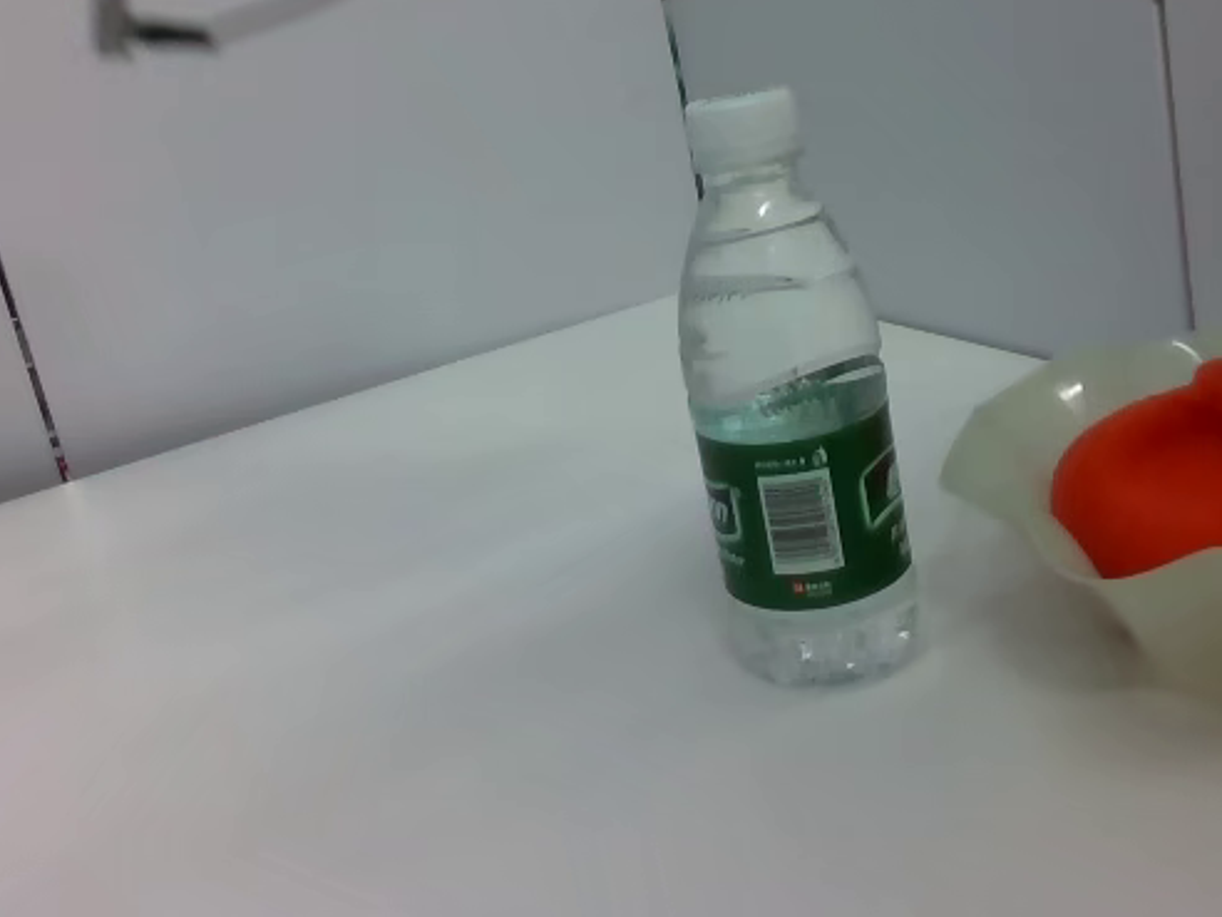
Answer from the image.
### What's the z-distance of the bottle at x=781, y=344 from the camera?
42.9 centimetres

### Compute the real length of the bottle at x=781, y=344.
17.7 centimetres

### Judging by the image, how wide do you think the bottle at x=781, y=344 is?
5.7 centimetres

